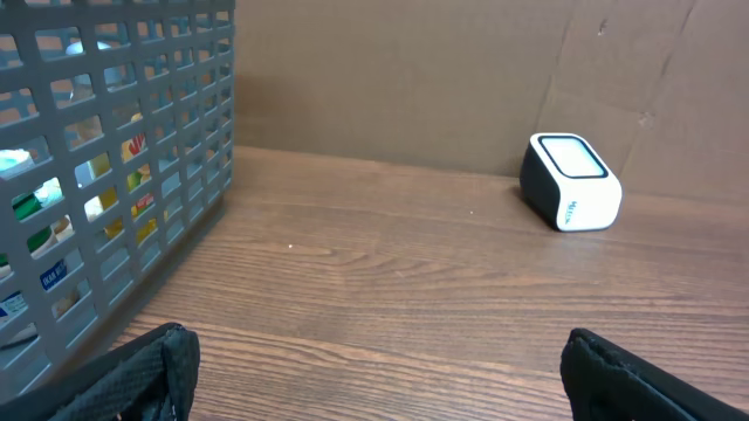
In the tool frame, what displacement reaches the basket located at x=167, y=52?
Left 14.6 centimetres, then up 5.6 centimetres, then forward 21.5 centimetres.
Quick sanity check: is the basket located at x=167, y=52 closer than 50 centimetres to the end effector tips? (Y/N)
Y.
